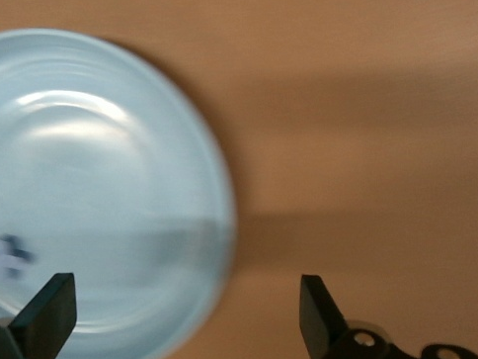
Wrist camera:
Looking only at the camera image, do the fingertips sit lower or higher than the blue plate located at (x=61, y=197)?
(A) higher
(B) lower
B
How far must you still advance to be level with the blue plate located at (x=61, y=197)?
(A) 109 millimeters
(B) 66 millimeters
B
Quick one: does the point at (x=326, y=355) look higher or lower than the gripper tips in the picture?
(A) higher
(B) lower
B
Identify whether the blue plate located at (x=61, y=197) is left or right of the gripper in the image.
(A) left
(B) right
A
